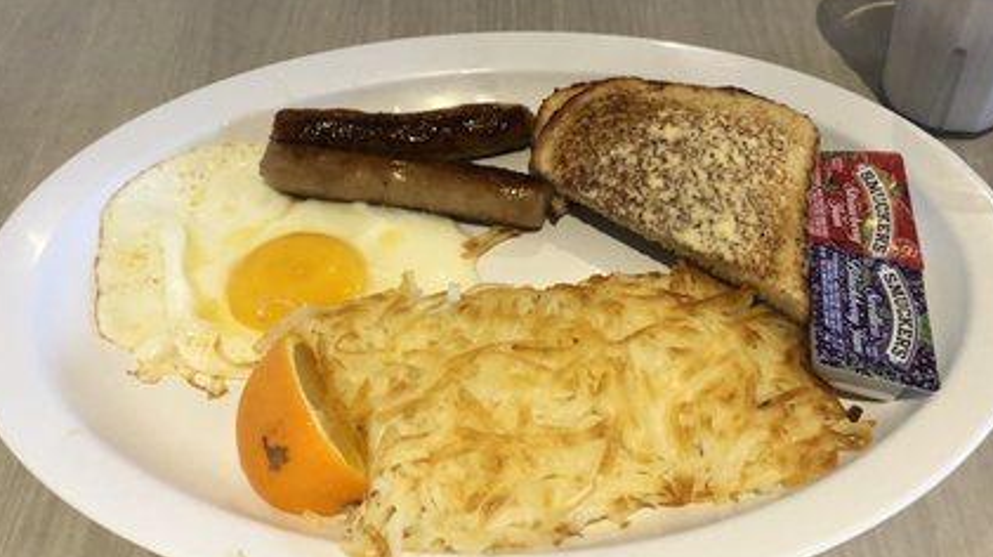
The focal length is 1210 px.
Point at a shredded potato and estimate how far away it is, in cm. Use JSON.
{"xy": [569, 407], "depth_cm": 33.7}
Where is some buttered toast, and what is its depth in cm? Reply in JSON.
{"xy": [689, 175], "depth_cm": 39.1}
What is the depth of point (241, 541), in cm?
30.8
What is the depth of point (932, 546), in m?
0.332
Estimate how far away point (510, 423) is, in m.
0.333
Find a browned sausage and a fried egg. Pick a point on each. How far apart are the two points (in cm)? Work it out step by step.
Browned sausage: at (409, 185), depth ~ 39.9 cm
Fried egg: at (246, 260), depth ~ 39.2 cm
Difference across the image ~ 5.7 cm
Depth difference = 39.9 - 39.2 = 0.7 cm
Distance = sqrt(difference across the image**2 + depth difference**2) = sqrt(5.7**2 + 0.7**2) = 5.7 cm
